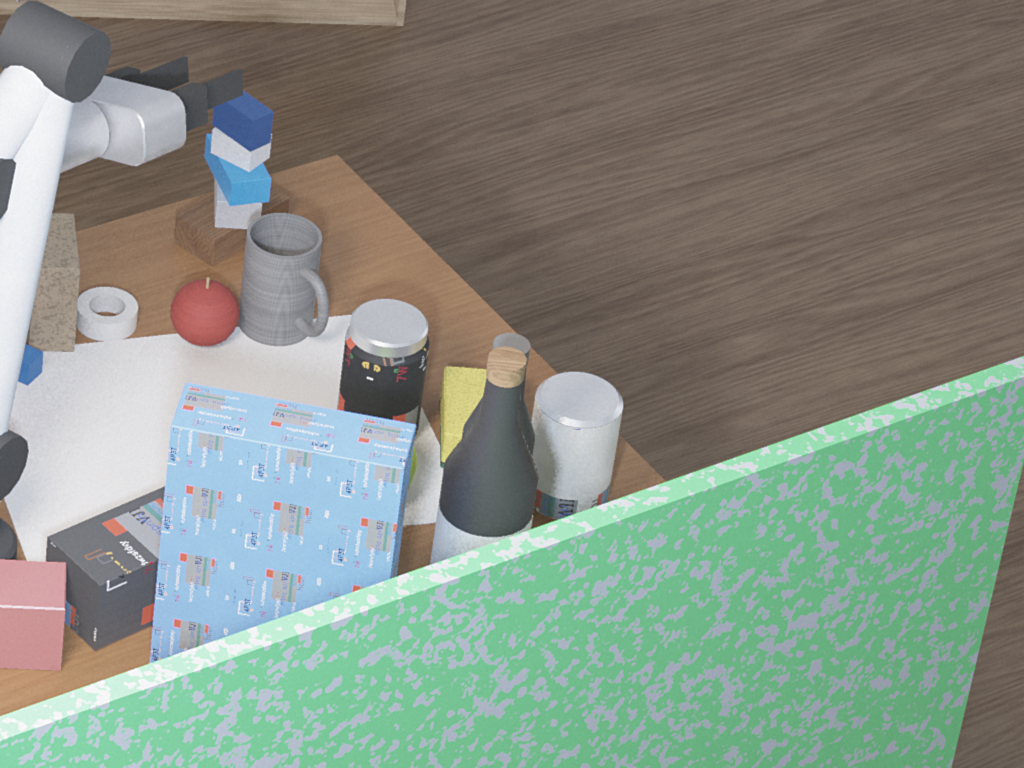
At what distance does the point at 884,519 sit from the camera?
11.446 feet

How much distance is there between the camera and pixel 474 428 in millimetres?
3627

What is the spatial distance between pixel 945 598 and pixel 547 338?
1.551 meters

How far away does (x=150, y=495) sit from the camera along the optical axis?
3.765 meters

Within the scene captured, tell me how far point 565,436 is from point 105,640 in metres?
0.429

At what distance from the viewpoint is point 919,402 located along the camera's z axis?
344.6 centimetres

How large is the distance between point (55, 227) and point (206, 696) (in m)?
0.947

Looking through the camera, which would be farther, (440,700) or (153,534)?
(153,534)

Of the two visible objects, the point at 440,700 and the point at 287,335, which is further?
the point at 287,335

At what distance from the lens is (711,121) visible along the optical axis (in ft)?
17.967

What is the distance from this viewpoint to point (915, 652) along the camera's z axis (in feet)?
11.878

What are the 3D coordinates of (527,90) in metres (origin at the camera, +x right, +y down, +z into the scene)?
(0.018, -0.349, 5.483)

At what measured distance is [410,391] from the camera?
12.867 ft

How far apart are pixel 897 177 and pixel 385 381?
1643 mm

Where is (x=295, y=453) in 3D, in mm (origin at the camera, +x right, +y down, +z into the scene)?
(-165, 53, 3509)

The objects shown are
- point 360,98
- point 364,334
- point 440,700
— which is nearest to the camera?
point 440,700

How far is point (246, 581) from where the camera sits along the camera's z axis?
141.50 inches
